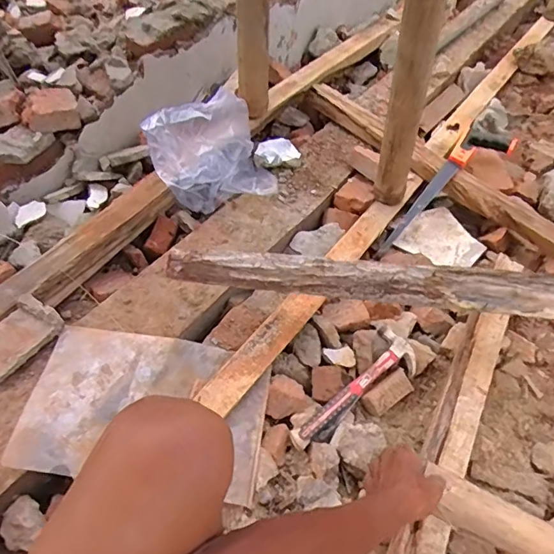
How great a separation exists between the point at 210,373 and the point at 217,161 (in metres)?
0.468

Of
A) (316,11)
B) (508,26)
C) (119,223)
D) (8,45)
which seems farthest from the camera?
(508,26)

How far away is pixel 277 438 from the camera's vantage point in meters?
0.778

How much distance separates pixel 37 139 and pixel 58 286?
0.359 m

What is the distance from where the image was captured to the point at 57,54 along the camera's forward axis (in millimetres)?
1236

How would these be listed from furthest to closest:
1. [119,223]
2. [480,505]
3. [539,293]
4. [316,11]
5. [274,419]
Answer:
[316,11]
[119,223]
[274,419]
[539,293]
[480,505]

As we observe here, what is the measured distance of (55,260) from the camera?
88.9cm

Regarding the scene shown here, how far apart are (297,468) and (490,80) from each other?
1.341 meters

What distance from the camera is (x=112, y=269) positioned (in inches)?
39.03

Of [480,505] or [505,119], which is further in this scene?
[505,119]

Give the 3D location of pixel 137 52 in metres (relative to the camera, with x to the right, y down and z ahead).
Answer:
(-0.337, -0.543, 1.183)

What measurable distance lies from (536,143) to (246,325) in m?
1.022

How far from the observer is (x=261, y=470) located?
718 millimetres

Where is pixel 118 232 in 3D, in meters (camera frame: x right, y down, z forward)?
(-0.308, -0.087, 0.952)

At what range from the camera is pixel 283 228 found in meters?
1.022

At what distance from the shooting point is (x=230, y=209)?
1064 millimetres

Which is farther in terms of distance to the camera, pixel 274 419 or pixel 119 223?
pixel 119 223

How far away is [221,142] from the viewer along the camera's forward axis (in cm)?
103.8

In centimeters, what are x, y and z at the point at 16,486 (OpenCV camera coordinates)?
(-35.6, 28.7, 67.0)

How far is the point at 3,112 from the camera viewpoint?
1.053 m

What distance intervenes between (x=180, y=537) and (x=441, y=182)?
932 mm

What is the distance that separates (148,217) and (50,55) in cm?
58.5

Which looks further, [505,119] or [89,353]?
[505,119]
